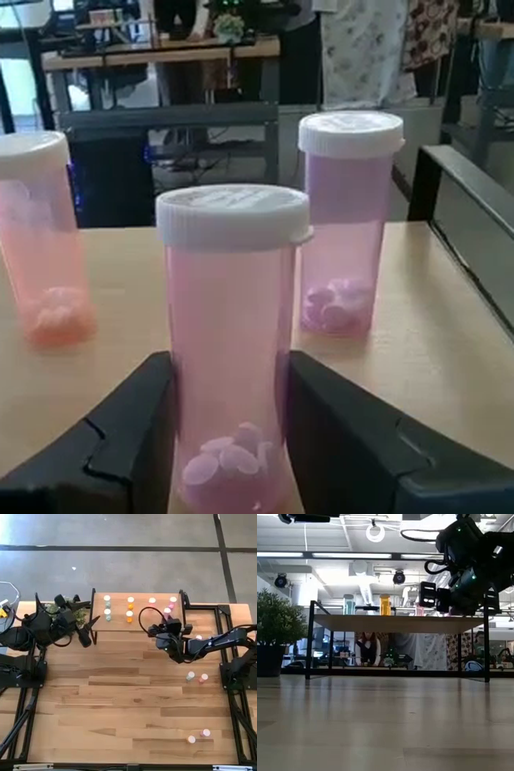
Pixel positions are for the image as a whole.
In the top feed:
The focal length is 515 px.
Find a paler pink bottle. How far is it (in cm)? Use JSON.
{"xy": [31, 237], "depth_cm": 14.7}
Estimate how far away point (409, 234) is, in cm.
21.3
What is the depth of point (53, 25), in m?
3.14
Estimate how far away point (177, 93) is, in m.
3.06
